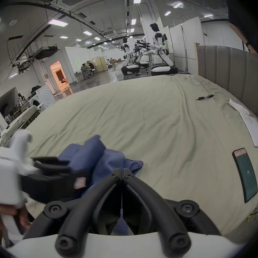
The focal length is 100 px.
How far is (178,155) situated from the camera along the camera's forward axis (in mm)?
220

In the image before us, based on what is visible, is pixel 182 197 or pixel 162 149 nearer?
pixel 182 197

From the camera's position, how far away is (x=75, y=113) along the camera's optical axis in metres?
0.52

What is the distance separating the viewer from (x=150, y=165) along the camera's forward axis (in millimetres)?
217

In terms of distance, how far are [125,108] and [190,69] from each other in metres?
3.23

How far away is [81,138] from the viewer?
332 millimetres

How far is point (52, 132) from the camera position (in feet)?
1.35

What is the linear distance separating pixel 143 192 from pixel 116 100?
0.52 metres

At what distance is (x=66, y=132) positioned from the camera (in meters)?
0.38

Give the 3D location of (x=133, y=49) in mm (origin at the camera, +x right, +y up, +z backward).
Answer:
(224, 3022, -2858)

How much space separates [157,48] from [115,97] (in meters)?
2.10

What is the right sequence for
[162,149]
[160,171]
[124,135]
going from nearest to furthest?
[160,171] → [162,149] → [124,135]

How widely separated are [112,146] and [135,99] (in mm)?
321

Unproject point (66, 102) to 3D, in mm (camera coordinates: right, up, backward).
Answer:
(-630, 277, -813)

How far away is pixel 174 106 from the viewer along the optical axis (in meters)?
0.39

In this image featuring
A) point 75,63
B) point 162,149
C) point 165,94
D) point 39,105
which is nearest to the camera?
point 162,149

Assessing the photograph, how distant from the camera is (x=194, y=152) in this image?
0.21 meters

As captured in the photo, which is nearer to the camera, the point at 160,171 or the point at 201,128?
the point at 160,171

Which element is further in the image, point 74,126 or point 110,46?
point 110,46

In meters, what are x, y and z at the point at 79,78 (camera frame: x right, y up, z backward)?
(-3.633, 3.769, -5.810)

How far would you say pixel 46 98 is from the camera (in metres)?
1.99

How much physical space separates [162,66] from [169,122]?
8.631ft

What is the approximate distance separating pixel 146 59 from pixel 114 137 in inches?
221.13
